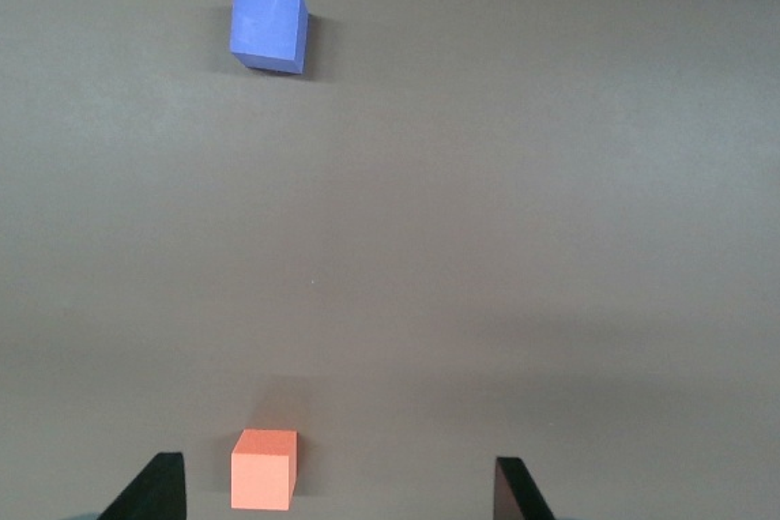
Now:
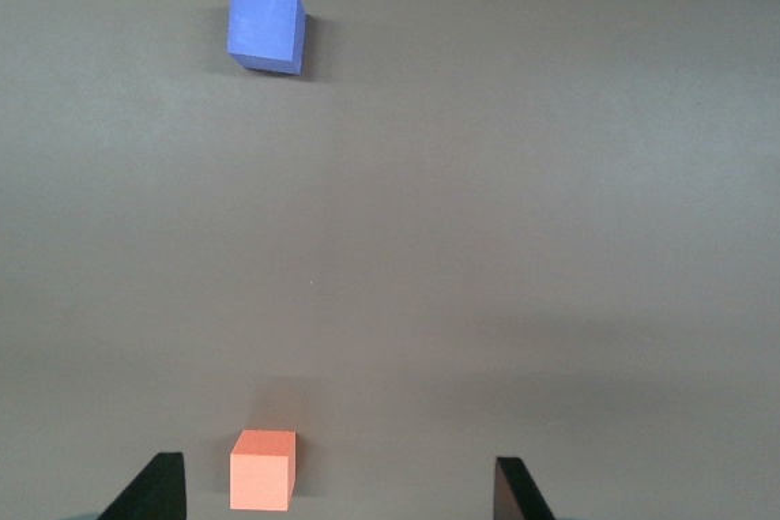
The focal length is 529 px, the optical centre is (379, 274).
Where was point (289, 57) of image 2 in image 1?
[291, 57]
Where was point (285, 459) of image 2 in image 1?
[286, 458]
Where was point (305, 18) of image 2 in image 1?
[308, 17]
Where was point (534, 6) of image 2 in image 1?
[536, 6]
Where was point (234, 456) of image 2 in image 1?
[235, 456]
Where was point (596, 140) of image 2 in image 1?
[598, 141]
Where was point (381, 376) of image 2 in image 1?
[383, 376]
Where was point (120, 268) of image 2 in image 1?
[122, 267]
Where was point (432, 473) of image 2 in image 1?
[433, 472]
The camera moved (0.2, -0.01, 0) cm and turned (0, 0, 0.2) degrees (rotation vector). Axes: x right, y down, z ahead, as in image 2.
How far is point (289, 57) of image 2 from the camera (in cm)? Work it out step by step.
In image 1: (291, 57)
Lens distortion: small
Without the rotation = (291, 57) rotated by (0, 0, -0.2) degrees = (290, 57)
Parallax in x = 290 - 289 = 1 px, too small to triangulate
Depth by eye ≈ 48.1 cm
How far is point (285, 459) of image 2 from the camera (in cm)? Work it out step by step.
In image 1: (286, 458)
Lens distortion: small
Without the rotation = (286, 458) rotated by (0, 0, -0.2) degrees = (287, 458)
Parallax in x = 287 - 285 = 2 px, too small to triangulate
Depth by eye ≈ 55.1 cm
